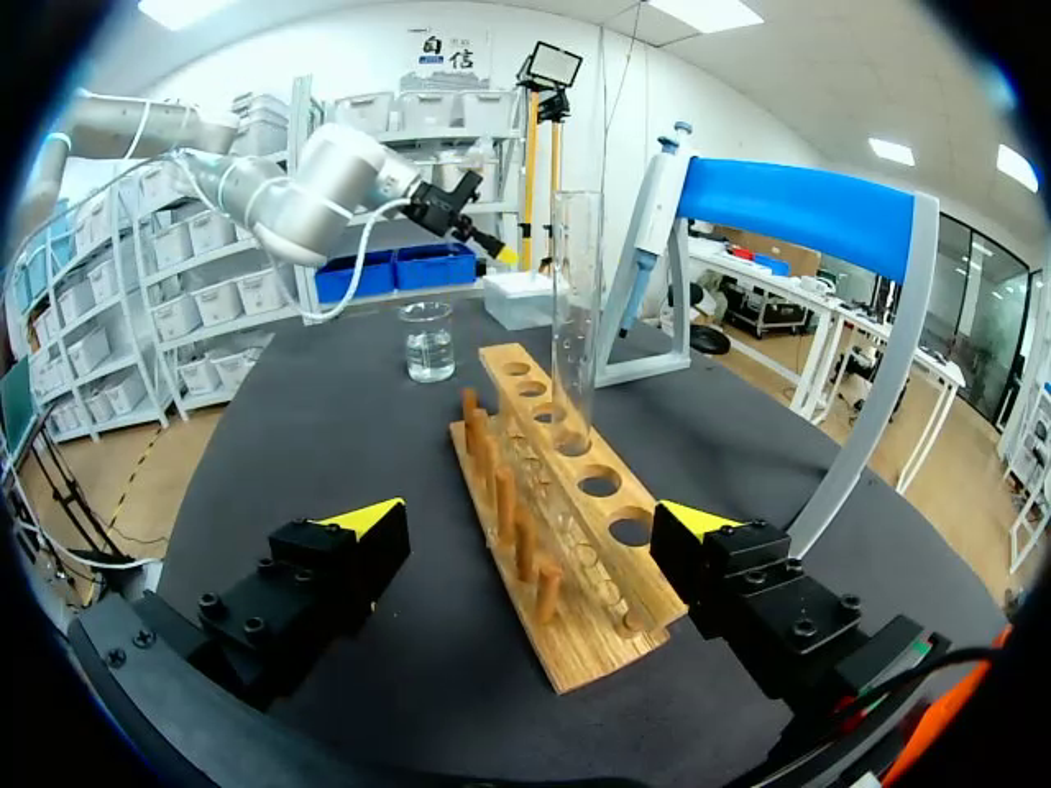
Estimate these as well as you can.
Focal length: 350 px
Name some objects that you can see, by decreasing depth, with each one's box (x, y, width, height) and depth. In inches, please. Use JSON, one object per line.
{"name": "white workbench", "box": [688, 240, 154, 180], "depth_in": 70.7}
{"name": "blue plastic bin", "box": [396, 243, 80, 48], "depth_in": 63.9}
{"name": "blue plastic bin", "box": [315, 250, 81, 54], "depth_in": 57.8}
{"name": "white storage bin", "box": [461, 90, 55, 45], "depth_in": 53.5}
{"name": "white storage bin", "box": [235, 266, 61, 49], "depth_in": 53.1}
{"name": "white storage bin", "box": [399, 90, 58, 41], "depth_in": 50.3}
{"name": "white storage bin", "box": [335, 92, 59, 43], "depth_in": 45.2}
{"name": "glass beaker", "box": [399, 302, 56, 81], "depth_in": 15.1}
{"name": "wooden test tube rack", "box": [450, 345, 235, 349], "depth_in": 6.4}
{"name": "glass beaker", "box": [552, 192, 51, 264], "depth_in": 5.0}

